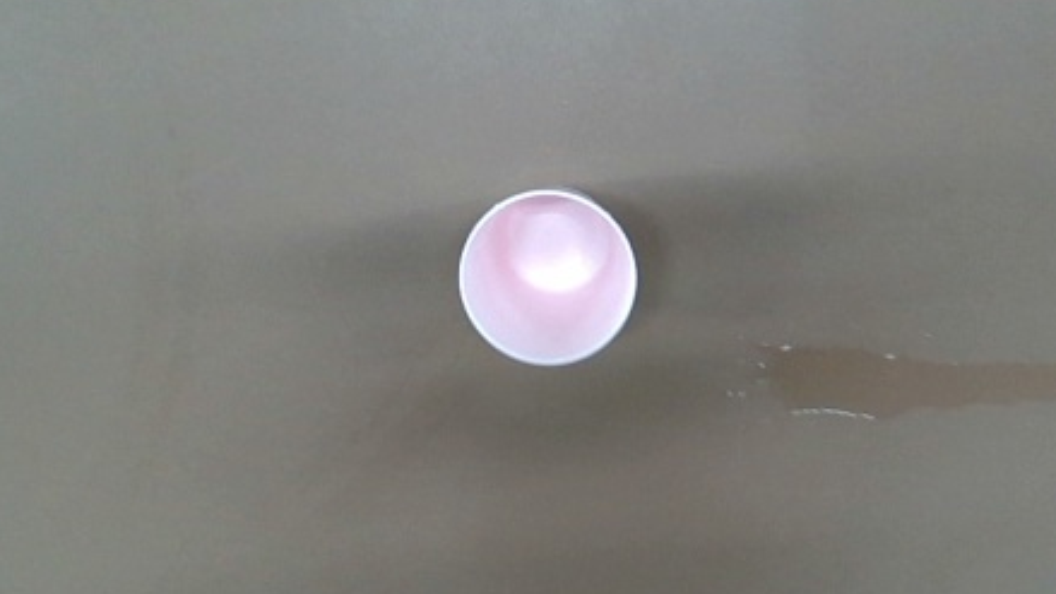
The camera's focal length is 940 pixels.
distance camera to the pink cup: 46.6 centimetres.
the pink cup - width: 8.8 centimetres.
